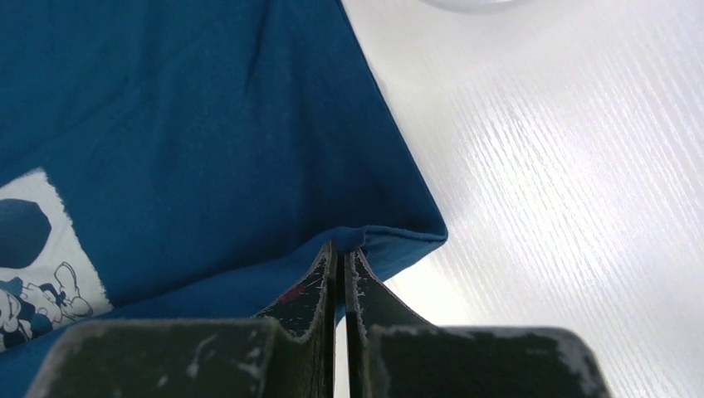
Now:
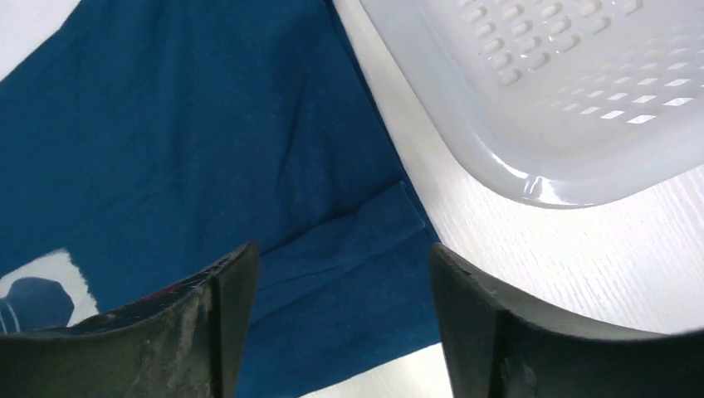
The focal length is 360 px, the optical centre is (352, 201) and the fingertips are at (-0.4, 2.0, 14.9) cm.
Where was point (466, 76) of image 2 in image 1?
out of view
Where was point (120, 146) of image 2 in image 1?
[93, 58]
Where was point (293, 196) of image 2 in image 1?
[262, 104]
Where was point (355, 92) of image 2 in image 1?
out of view
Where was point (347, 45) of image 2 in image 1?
out of view
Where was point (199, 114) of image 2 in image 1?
[170, 22]
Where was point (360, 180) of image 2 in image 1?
[327, 80]
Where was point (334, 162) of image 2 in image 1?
[301, 64]
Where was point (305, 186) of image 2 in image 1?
[273, 91]
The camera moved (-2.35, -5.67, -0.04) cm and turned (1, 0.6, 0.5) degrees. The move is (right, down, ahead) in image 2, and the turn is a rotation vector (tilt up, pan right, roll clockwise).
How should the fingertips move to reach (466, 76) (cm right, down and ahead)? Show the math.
Same point in image 1: out of view, so can't triangulate
Depth ≈ 19.9 cm
Right of the camera = (x - centre x) × depth / focal length = (466 - 352) × 19.9 / 360 = 6.3 cm
Down from the camera = (y - centre y) × depth / focal length = (76 - 201) × 19.9 / 360 = -6.9 cm
Offset = (right, down, depth) - fingertips = (6.3, -6.9, 19.9) - (-0.4, 2.0, 14.9) = (6.7, -8.9, 5.0) cm
Between the fingers? no
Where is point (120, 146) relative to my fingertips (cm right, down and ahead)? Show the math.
Same point in image 1: (93, 58)
Lens distortion: small
Without the rotation = (93, 58) rotated by (-1, -0.6, -0.5) degrees = (88, 66)
Disparity in y = 66 - 146 = -80 px
Pixels from centre = 66 - 201 = -135 px
Depth = (focal length × move down - pixels from centre × move ahead) / disparity = (360 × (-5.67) - (-135) × (-0.04)) / (-80) = (-2041.2 - 5.4) / (-80) = -2046.6 / (-80) = 25.6 cm
Right of the camera ≈ -16.7 cm
Down from the camera ≈ -4.0 cm
Offset = (right, down, depth) - fingertips = (-16.7, -4.0, 25.6) - (-0.4, 2.0, 14.9) = (-16.3, -6.0, 10.7) cm
Between the fingers? no
